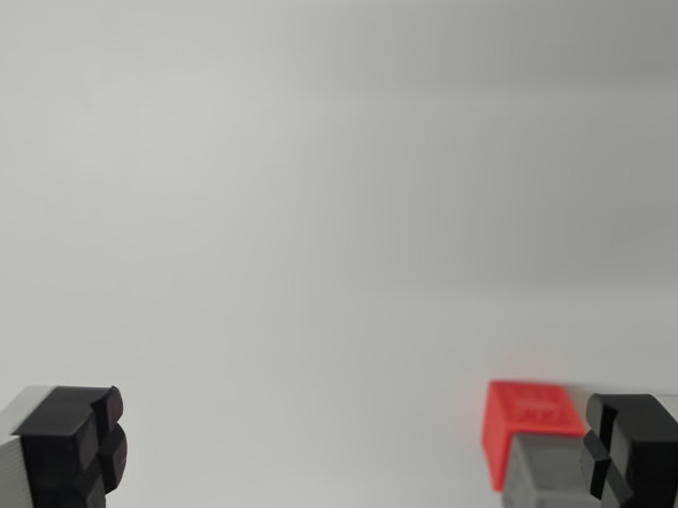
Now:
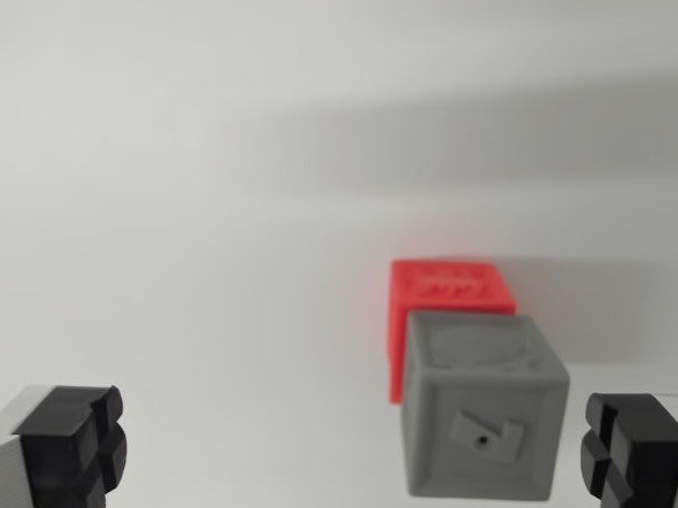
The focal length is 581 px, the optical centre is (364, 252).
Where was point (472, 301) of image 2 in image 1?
[556, 427]
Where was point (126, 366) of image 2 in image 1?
[291, 444]
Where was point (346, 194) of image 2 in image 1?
[461, 336]
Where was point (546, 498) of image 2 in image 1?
out of view
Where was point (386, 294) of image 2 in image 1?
[484, 404]
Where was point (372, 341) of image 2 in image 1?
[471, 435]
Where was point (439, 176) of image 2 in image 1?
[529, 327]
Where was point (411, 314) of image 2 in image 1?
[515, 437]
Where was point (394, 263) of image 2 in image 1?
[492, 384]
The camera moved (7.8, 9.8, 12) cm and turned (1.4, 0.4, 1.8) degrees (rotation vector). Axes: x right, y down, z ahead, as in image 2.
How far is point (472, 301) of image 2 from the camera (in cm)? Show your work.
Same point in image 1: (556, 427)
Lens distortion: small
Without the rotation = (556, 427) rotated by (-1.4, -0.4, -1.8) degrees = (559, 436)
Shift in y = 436 − 301 = 135 px
Pixels from centre = 436 − 252 = 184 px
Depth = (focal length × move down − pixels from centre × move ahead) ÷ shift = (581 × 9.8 − 184 × 12) ÷ 135 = (5693.8 − 2208) ÷ 135 = 3485.8 ÷ 135 = 25.8 cm
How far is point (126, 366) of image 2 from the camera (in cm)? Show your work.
Same point in image 1: (291, 444)
Lens distortion: small
Without the rotation = (291, 444) rotated by (-1.4, -0.4, -1.8) degrees = (293, 462)
Shift in x = 293 − 126 = 167 px
Pixels from centre = 293 − 364 = -71 px
Depth = (focal length × move right − pixels from centre × move ahead) ÷ shift = (581 × 7.8 − (-71) × 12) ÷ 167 = (4531.8 − (-852)) ÷ 167 = 5383.8 ÷ 167 = 32.2 cm
